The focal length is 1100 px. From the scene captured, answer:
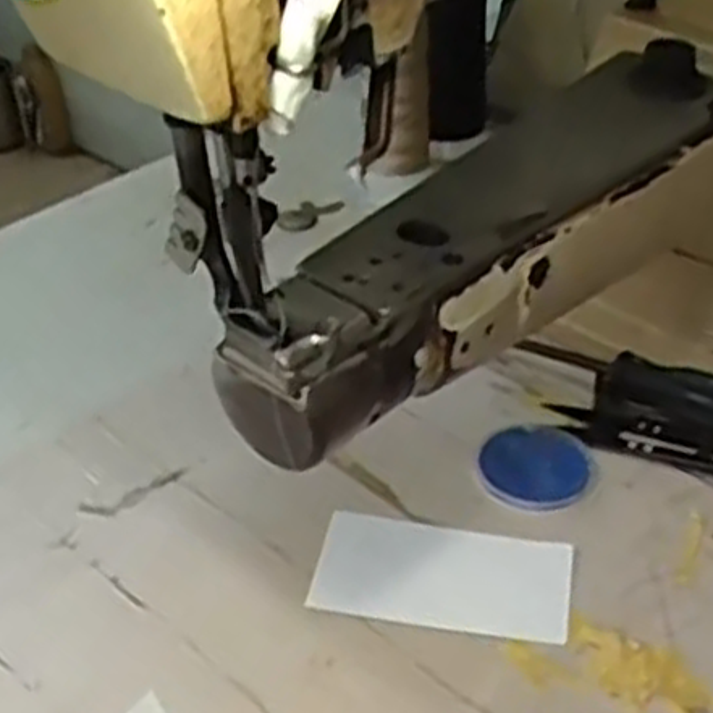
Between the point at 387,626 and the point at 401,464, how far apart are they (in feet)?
0.269

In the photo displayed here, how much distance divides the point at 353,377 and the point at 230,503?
15.7 cm

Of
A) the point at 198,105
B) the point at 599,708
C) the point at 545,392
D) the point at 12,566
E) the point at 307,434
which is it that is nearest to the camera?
the point at 198,105

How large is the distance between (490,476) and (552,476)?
0.086 feet

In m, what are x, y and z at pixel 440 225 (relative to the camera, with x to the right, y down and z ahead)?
(0.027, -0.041, 0.348)

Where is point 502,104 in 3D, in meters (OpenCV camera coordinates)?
(0.096, -0.166, 0.731)

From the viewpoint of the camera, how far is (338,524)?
444 millimetres

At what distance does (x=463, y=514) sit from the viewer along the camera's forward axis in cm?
45.2

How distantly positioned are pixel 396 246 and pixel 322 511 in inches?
5.86

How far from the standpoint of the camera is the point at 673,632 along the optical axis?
1.337ft

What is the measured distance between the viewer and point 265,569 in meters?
0.430

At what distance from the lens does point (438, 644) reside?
1.325 ft

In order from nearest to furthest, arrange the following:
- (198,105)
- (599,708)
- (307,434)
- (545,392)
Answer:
(198,105)
(307,434)
(599,708)
(545,392)

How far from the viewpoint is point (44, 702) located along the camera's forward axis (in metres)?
0.383

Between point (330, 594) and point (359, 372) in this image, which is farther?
point (330, 594)

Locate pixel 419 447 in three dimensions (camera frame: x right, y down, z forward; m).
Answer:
(0.028, 0.040, 0.479)

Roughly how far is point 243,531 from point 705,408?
0.677ft

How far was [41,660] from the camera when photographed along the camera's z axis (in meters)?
0.397

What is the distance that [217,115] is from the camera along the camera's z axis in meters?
0.233

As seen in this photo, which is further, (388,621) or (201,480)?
(201,480)

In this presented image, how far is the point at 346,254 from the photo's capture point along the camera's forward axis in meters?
0.340

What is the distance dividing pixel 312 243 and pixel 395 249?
30.9 cm

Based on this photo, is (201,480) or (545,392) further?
(545,392)
